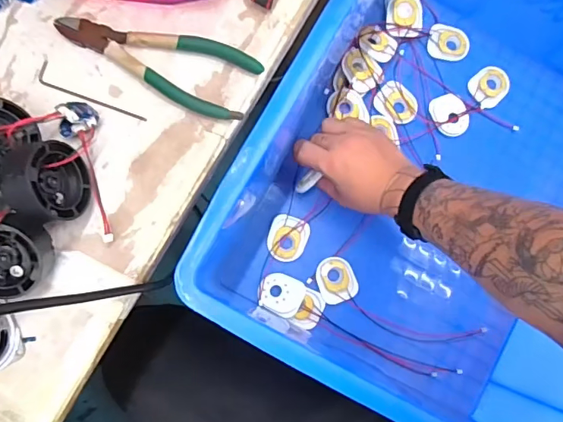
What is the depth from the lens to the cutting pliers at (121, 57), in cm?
34.8
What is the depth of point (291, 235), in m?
0.593
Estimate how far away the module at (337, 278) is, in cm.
59.4
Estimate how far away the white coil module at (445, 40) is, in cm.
64.2
